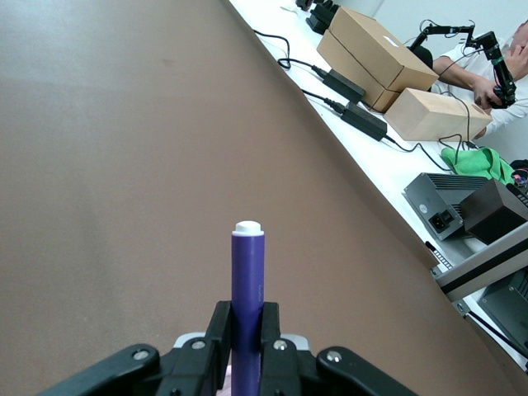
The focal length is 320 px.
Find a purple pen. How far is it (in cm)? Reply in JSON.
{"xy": [248, 235], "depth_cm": 14.3}
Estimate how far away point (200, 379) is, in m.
0.092
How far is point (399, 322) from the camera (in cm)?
38.8
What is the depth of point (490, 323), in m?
0.462
